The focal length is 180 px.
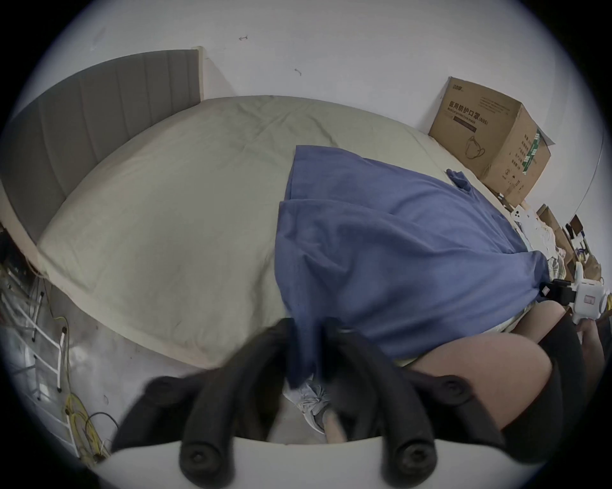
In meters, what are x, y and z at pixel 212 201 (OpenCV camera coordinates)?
(-0.111, -0.052, 0.194)

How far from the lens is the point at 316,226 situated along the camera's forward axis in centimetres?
19.0

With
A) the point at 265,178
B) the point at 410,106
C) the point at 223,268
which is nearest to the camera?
the point at 223,268

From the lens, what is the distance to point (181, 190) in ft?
0.660

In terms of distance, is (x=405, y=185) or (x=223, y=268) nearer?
(x=223, y=268)

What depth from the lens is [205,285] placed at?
0.433ft

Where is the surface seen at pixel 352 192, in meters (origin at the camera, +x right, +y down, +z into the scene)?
(0.065, -0.074, 0.240)

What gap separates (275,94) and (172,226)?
1.088 metres

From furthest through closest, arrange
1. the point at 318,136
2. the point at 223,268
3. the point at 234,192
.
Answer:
the point at 318,136 > the point at 234,192 > the point at 223,268

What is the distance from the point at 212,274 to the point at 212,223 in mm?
63

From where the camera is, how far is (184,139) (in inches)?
12.35

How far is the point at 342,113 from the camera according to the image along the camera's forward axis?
2.039 ft

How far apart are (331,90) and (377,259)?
111.6cm

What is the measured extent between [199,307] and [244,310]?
0.119ft

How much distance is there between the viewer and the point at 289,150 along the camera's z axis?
29.8 centimetres

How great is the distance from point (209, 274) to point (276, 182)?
0.149 metres

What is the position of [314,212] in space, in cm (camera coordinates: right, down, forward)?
(0.9, -3.7, 20.1)

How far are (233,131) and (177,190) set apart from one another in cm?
23.6

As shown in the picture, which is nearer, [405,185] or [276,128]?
[405,185]

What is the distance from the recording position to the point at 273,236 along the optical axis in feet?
0.576

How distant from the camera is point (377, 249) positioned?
0.569 feet

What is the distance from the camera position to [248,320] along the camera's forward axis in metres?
0.122

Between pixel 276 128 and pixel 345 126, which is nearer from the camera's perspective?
pixel 276 128
